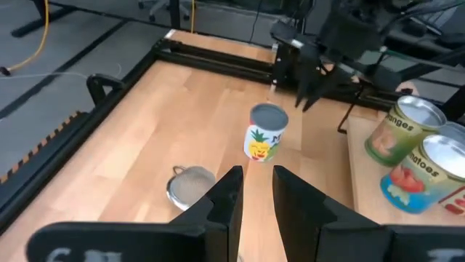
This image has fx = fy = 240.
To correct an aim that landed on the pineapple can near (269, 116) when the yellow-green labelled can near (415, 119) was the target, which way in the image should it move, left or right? right
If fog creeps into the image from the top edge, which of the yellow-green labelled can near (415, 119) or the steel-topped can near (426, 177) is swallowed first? the yellow-green labelled can
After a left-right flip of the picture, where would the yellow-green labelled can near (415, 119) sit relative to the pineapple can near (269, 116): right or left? left
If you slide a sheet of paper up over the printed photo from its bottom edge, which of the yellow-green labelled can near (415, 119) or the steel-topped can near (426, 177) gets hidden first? the steel-topped can
